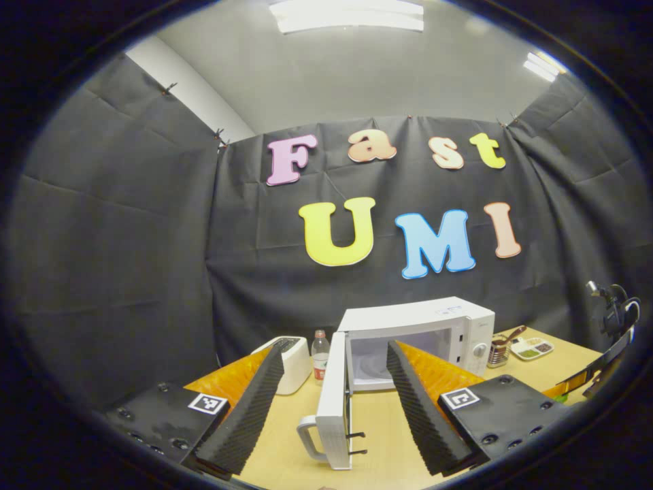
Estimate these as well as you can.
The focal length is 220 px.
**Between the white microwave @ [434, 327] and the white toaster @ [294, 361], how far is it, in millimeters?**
445 millimeters.

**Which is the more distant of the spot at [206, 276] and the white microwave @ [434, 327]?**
The spot at [206, 276].

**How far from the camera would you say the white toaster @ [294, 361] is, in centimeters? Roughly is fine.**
60 centimeters.

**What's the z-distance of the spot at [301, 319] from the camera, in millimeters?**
920 millimeters.

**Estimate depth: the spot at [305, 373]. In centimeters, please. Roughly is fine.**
66 centimeters.

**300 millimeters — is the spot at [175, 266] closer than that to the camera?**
No.

